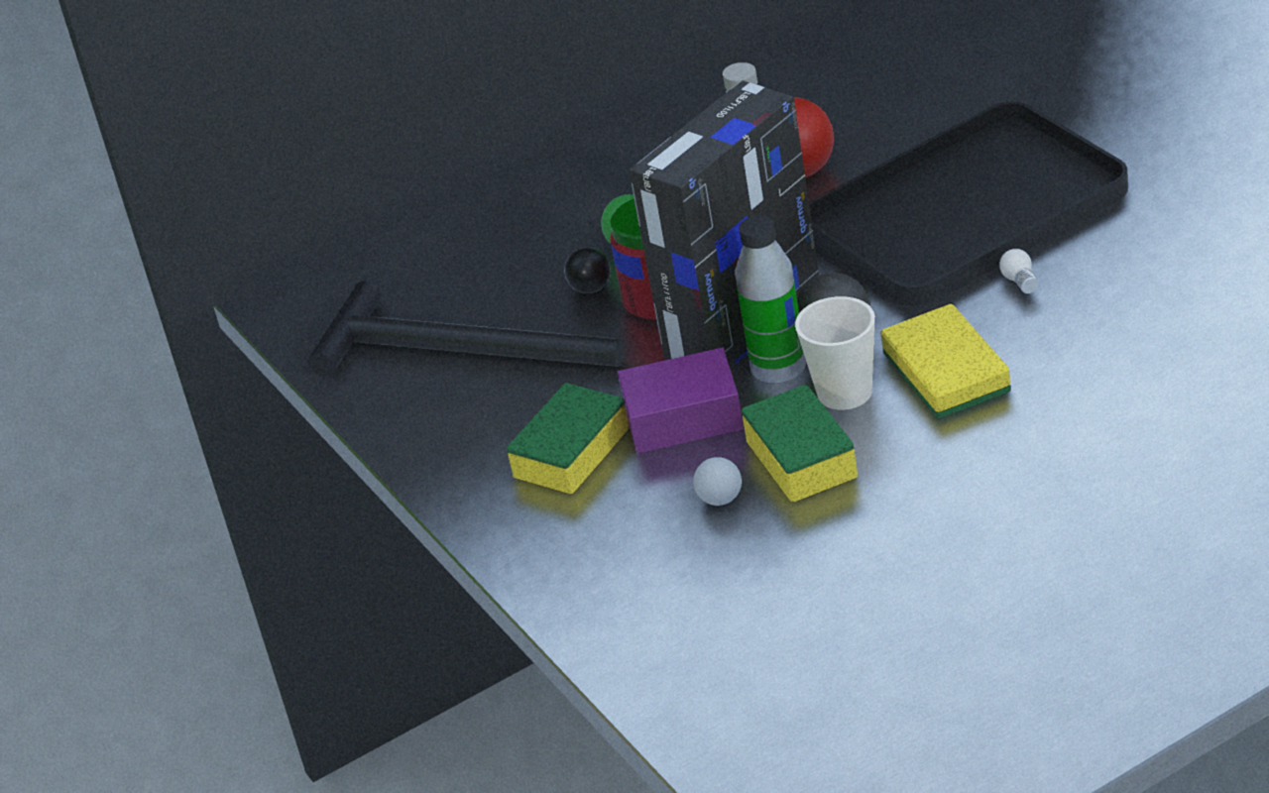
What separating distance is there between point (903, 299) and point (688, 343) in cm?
20.4

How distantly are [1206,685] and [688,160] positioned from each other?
0.627 metres

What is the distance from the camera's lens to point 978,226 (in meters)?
2.645

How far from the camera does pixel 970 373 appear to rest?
244.4cm

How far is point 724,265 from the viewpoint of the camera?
2481 millimetres

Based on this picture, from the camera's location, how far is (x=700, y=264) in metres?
2.454

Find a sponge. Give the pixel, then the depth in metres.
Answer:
[799,443], 2.388 metres

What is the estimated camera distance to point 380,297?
2.690 metres

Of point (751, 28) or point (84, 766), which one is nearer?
point (751, 28)

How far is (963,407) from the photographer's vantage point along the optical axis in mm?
2446

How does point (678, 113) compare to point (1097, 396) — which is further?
point (678, 113)

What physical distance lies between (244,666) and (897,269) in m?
1.213

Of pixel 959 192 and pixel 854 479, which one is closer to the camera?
pixel 854 479

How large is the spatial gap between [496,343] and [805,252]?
28.9cm

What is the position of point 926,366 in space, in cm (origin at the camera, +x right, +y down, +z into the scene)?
(24.9, -2.6, 246.1)

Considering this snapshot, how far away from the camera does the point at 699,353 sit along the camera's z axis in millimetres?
2499

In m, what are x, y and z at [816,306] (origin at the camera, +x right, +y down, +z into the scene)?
(0.156, -0.077, 2.466)

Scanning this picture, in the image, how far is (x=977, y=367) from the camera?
2.449 m
